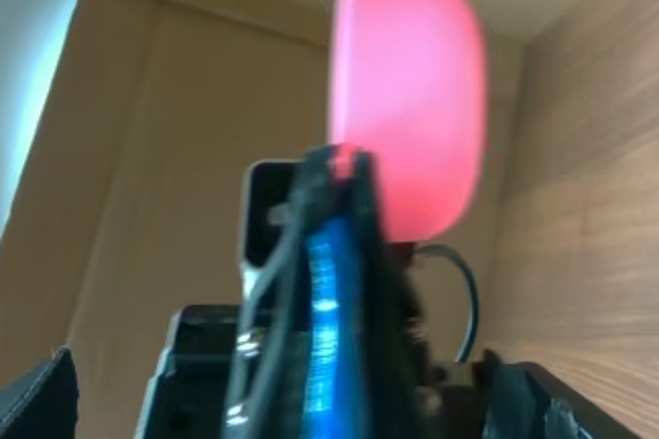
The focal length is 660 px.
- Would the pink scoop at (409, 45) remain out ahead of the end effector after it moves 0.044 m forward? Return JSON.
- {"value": true}
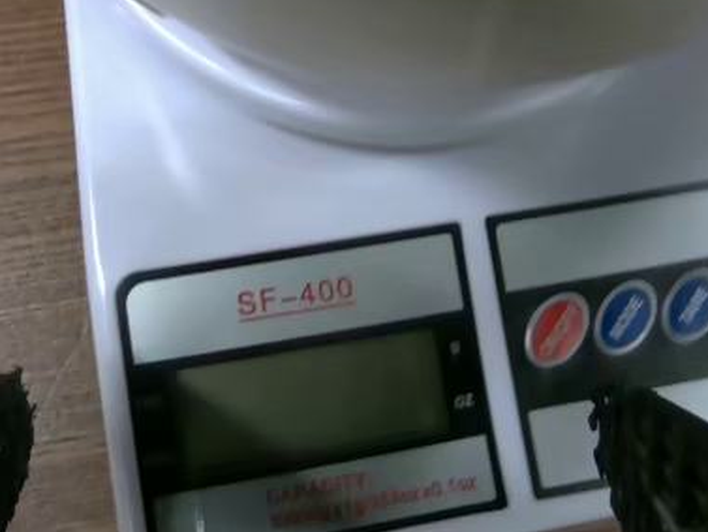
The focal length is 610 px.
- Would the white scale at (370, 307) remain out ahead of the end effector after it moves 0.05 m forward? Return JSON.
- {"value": false}
